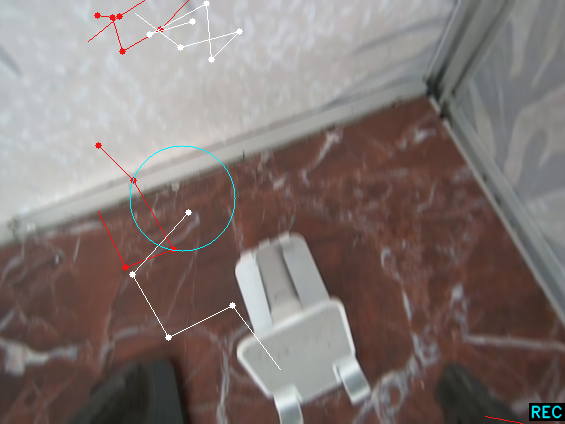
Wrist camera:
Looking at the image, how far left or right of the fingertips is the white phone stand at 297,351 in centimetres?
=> right 0.7
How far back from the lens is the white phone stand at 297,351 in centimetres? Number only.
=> 19.2
